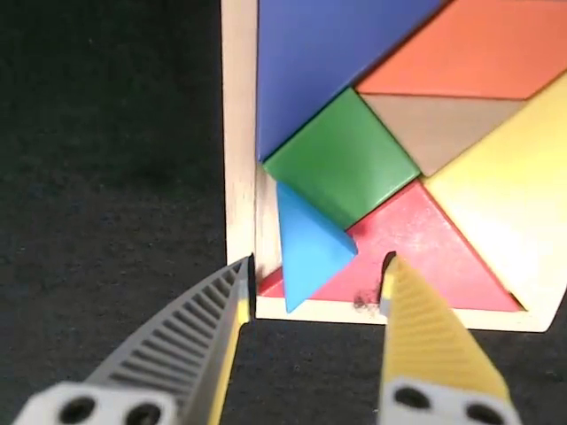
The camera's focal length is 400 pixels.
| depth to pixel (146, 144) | 0.133 m. |
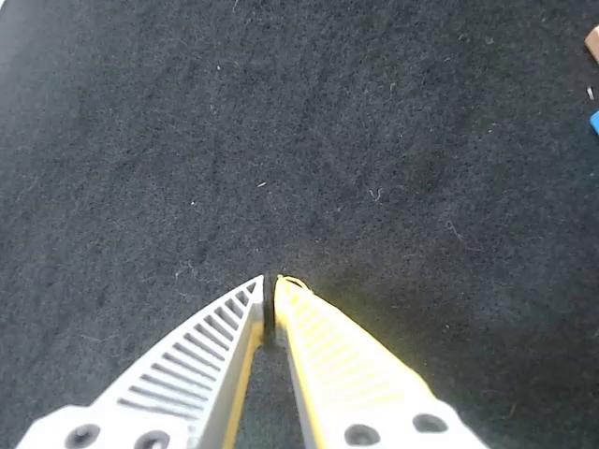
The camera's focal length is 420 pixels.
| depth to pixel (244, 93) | 0.158 m. |
